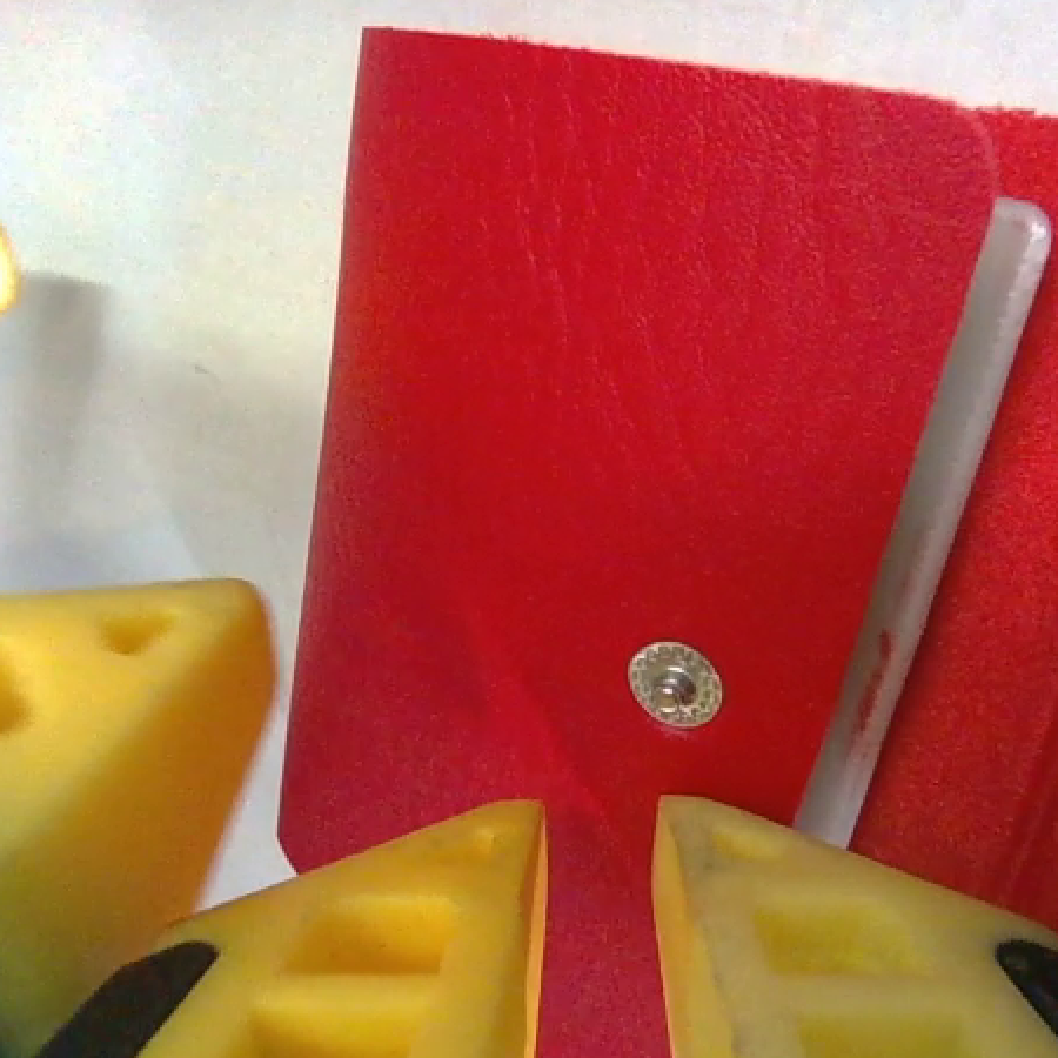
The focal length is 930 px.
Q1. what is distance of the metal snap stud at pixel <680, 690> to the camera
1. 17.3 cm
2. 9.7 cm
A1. 2

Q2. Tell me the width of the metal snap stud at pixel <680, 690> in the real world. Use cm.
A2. 1.0 cm

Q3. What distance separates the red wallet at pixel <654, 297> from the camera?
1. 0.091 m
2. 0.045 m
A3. 1

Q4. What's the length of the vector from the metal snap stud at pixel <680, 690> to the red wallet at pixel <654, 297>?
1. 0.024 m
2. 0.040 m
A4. 2

